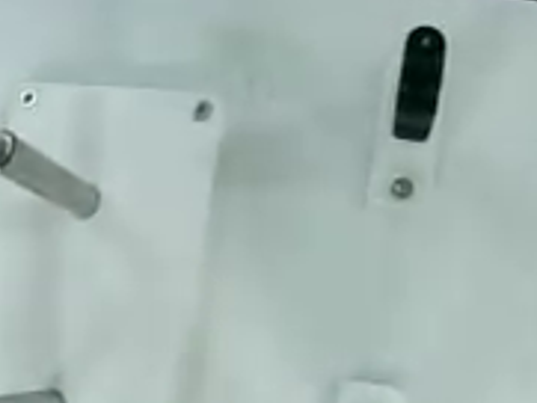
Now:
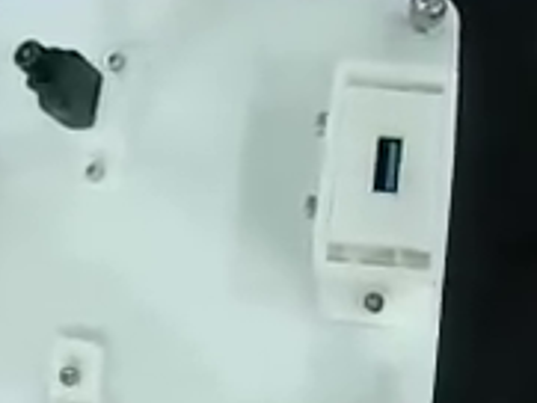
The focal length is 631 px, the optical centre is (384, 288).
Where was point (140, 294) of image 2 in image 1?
[452, 332]
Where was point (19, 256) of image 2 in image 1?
[289, 280]
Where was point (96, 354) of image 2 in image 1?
[398, 400]
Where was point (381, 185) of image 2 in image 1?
out of view
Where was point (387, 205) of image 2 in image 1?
out of view
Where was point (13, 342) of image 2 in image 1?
[278, 381]
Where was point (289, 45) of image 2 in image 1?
out of view
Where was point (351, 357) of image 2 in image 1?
out of view
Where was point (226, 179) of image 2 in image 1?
out of view
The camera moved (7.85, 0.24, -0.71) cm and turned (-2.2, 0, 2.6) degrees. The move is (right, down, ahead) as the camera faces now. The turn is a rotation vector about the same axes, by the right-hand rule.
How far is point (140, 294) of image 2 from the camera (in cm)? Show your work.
Same point in image 1: (452, 332)
Lens distortion: too large to triangulate
Depth ≈ 15.3 cm
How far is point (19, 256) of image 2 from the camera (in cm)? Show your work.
Same point in image 1: (289, 280)
Lens distortion: too large to triangulate
Depth ≈ 15.3 cm
